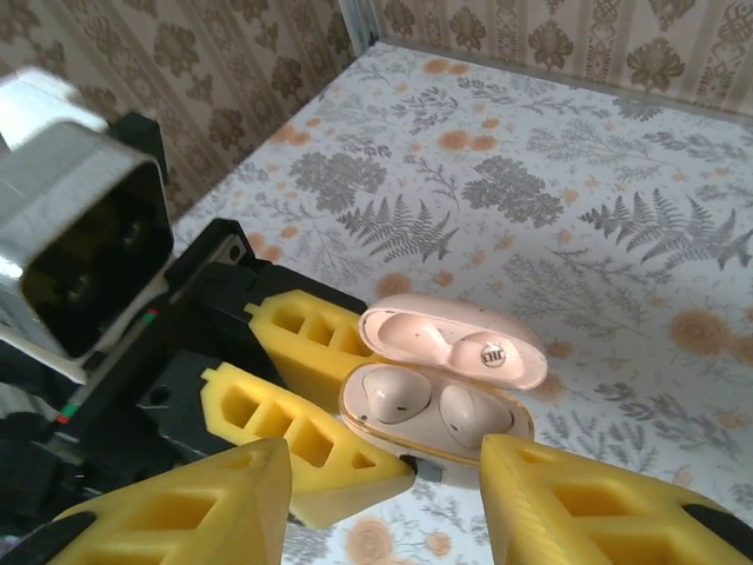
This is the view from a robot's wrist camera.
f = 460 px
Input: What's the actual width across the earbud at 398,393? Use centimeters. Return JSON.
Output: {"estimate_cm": 1.7}
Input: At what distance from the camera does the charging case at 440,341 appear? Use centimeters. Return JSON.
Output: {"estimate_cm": 13.0}
